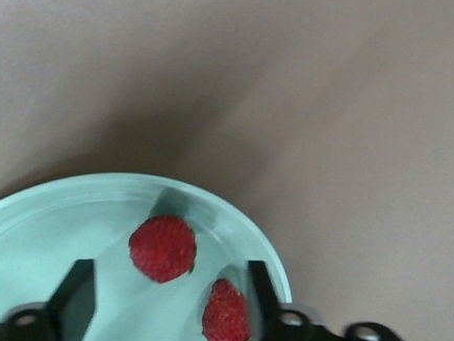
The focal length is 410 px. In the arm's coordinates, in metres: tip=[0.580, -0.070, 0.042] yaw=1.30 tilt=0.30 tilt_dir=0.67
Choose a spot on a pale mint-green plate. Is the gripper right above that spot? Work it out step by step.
Pale mint-green plate: pixel (3, 260)
Where the gripper would land: (161, 249)
Gap right in the image ~ -0.073 m
Gap up in the image ~ -0.007 m
Image right, in the arm's axes = (cos(yaw), sin(yaw)) = (cos(1.30), sin(1.30)) = (0.267, 0.964)
Image up, in the arm's axes = (-sin(yaw), cos(yaw)) = (-0.964, 0.267)
Move = gap right * image right + gap up * image up = -0.073 * (0.267, 0.964) + (-0.007) * (-0.964, 0.267) = (-0.013, -0.072) m
Goal = tip + move = (0.580, -0.070) + (-0.013, -0.072) = (0.567, -0.142) m
Length of the move = sqrt((-0.013)**2 + (-0.072)**2) = 0.073 m
Lined up (within 0.02 m)? 0.073 >= 0.02, so no
